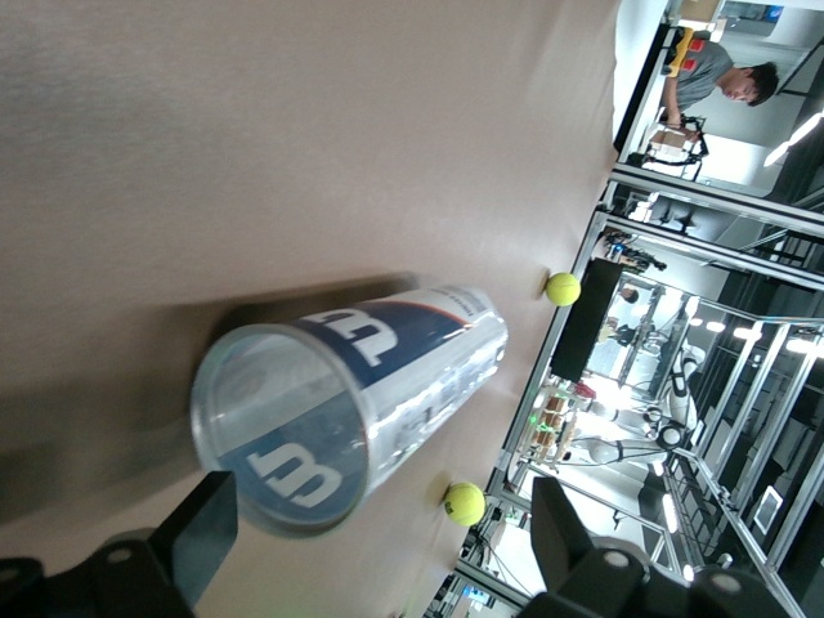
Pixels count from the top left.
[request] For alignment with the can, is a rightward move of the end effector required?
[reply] No.
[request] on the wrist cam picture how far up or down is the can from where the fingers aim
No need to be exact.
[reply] 19 mm up.
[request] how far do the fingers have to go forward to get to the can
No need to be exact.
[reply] 49 mm.
